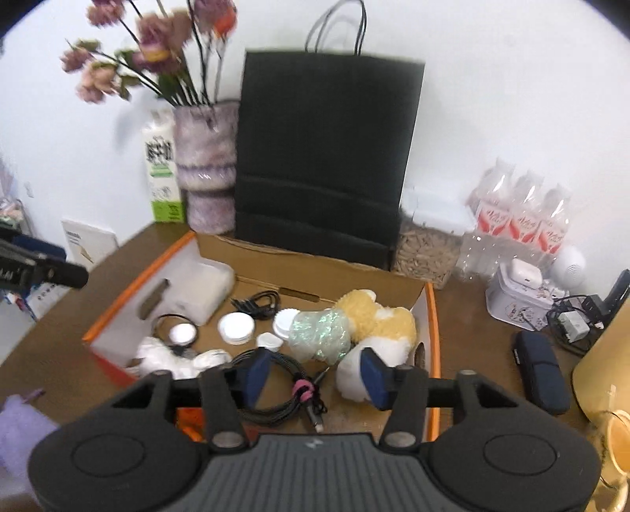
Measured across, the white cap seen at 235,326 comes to 0.044 metres.
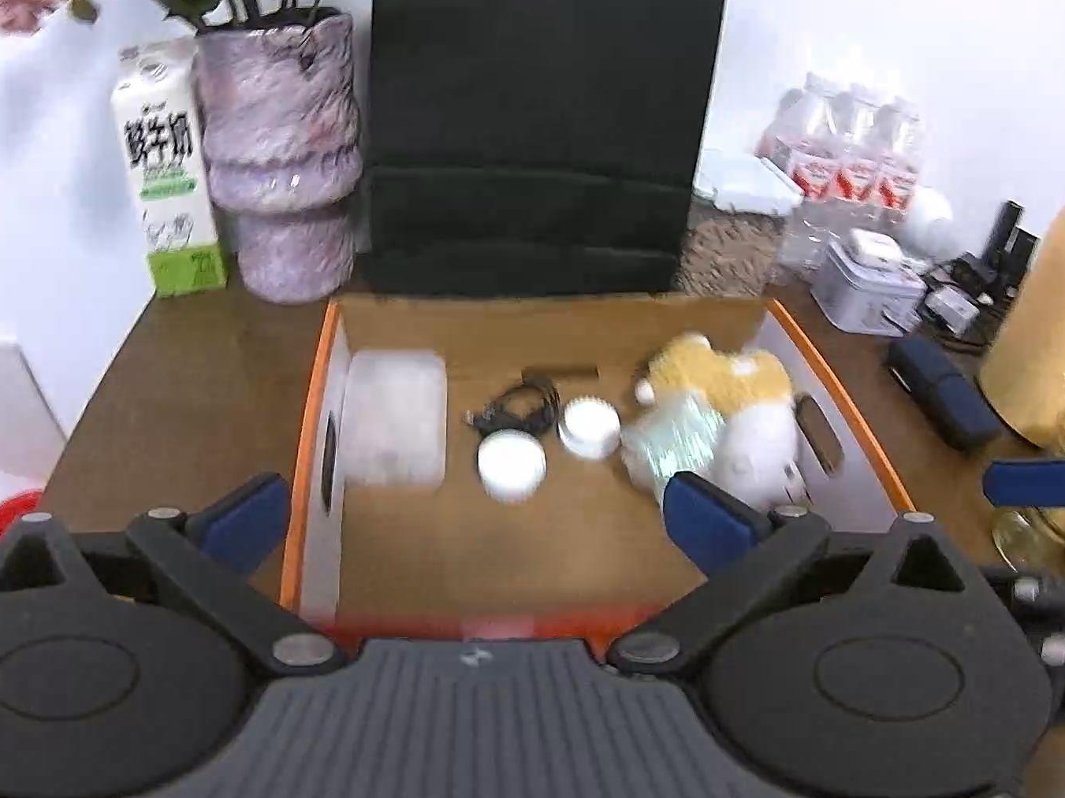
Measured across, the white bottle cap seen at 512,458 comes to 0.041 metres.
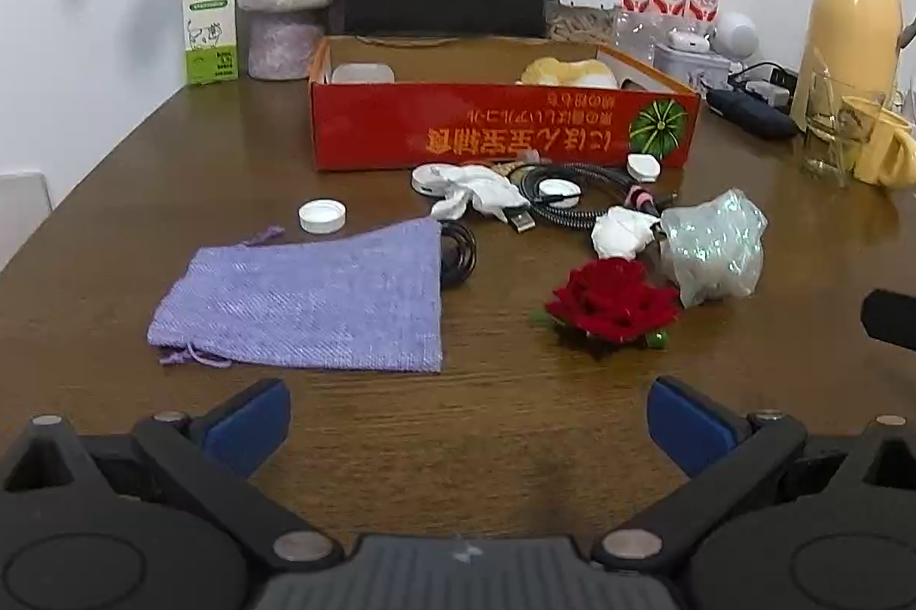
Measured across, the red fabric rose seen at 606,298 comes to 0.050 metres.
